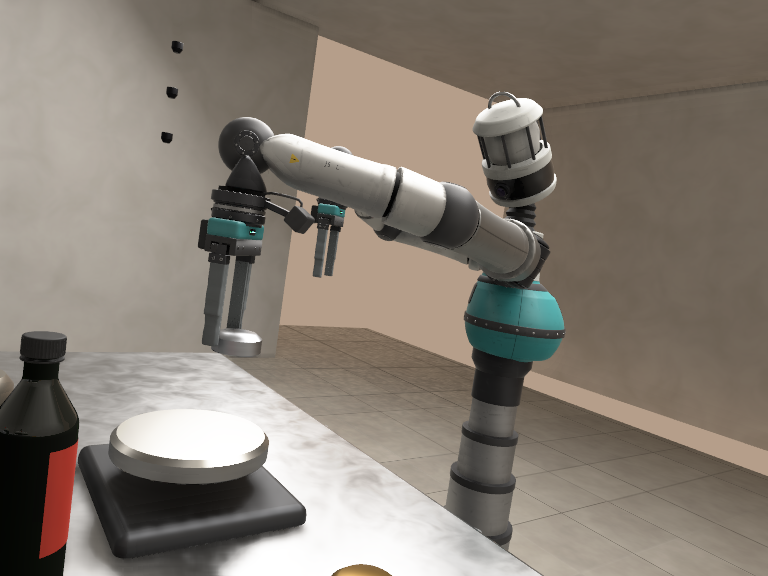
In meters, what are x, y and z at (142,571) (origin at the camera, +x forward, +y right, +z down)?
(0.514, -0.215, 0.252)

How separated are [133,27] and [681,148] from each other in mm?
4864

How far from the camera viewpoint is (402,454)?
11.197 feet

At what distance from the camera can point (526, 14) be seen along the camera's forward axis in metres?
4.304

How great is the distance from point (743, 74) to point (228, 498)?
5662mm

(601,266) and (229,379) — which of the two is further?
(601,266)

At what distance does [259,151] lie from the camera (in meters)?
0.671

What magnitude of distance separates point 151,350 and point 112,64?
2.232 m

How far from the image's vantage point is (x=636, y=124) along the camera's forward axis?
584.1 centimetres

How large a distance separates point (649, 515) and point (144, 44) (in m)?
4.648

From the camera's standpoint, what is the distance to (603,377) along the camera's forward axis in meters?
5.934

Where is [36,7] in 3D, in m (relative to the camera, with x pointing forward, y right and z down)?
(3.979, -2.394, -1.933)

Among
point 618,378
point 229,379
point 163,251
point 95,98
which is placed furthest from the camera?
point 618,378

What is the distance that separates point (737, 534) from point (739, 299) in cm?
260.3

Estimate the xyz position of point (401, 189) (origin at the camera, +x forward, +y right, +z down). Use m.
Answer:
(0.701, 0.021, -0.119)

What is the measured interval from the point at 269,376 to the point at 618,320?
3.516 meters

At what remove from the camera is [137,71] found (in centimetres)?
440.1

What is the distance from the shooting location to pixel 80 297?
4406 mm

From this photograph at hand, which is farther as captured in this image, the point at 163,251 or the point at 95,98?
the point at 163,251

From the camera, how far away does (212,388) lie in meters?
1.094

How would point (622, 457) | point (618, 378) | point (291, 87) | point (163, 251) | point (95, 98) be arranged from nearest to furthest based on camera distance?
point (622, 457) → point (95, 98) → point (163, 251) → point (291, 87) → point (618, 378)

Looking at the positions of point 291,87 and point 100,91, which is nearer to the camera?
point 100,91

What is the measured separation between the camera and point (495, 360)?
1.161 metres
